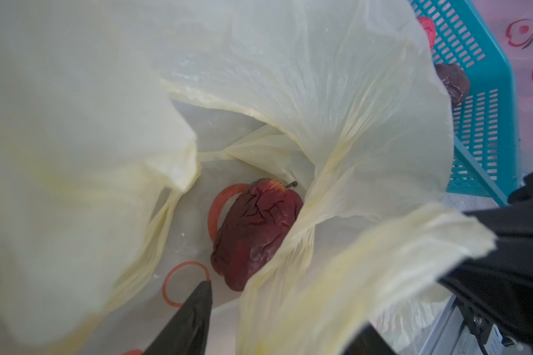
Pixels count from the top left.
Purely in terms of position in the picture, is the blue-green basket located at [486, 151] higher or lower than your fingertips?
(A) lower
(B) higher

B

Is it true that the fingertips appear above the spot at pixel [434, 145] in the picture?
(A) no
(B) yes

A

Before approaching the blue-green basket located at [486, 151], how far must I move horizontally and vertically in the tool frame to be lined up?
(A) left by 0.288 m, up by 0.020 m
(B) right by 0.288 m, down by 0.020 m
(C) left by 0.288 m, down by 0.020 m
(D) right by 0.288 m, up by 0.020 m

B

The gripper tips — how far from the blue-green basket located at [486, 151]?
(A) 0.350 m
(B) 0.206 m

A

